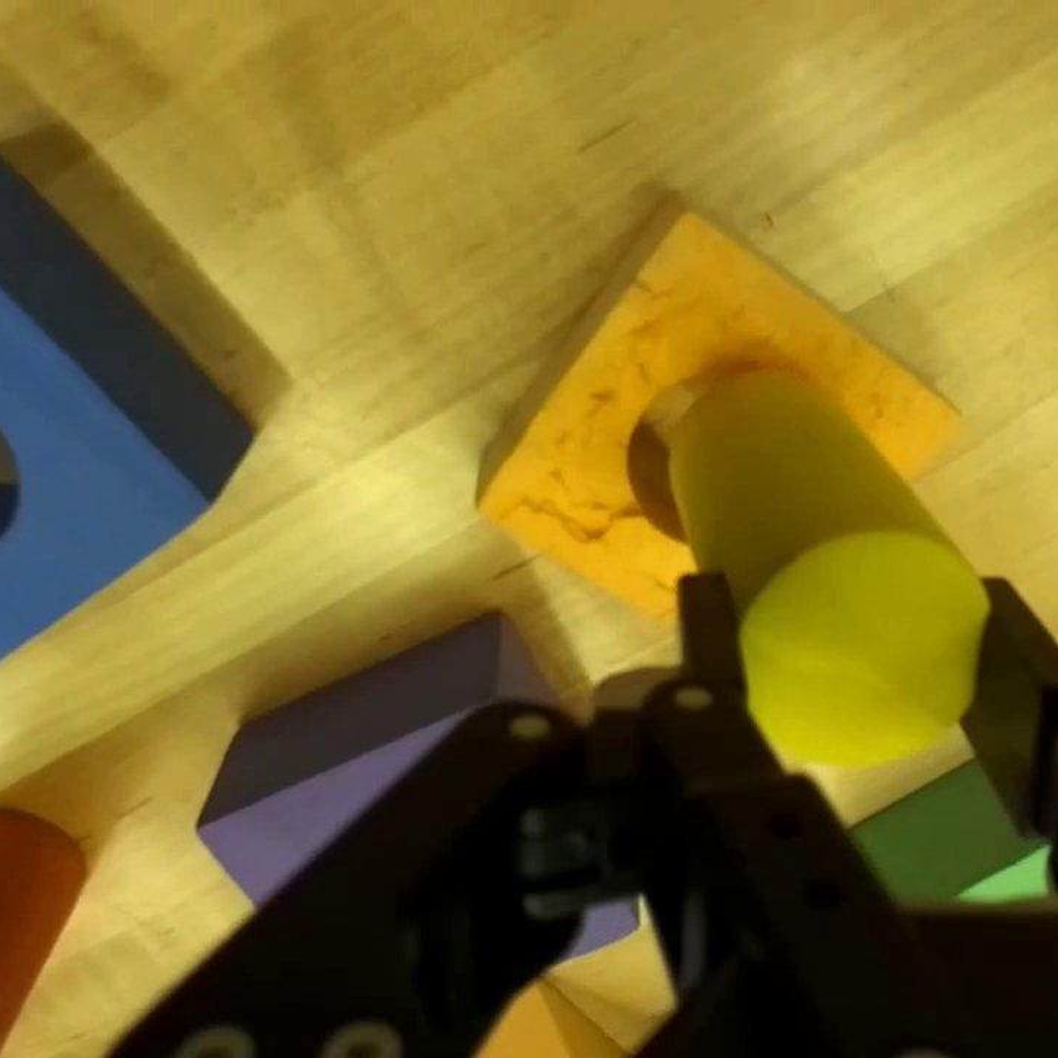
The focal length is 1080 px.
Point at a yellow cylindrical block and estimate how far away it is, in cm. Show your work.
Location: (860, 597)
Edge pixels: (735, 597), (935, 522)
Apparent span = sqrt((935 - 735)**2 + (597 - 522)**2) = 214 px
Physical span ~ 3.0 cm
Distance from the camera = focal length * physical span / apparent span = 1080 * 3.0 / 214 = 15.1 cm
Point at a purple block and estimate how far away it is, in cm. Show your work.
Location: (318, 754)
Edge pixels: (208, 846), (515, 631)
Apparent span = sqrt((515 - 208)**2 + (846 - 631)**2) = 375 px
Physical span ~ 8.0 cm
Distance from the camera = focal length * physical span / apparent span = 1080 * 8.0 / 375 = 23.0 cm
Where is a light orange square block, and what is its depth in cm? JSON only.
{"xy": [703, 313], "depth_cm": 20.8}
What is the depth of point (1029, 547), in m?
0.263
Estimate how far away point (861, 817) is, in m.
0.296
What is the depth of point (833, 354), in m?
0.215
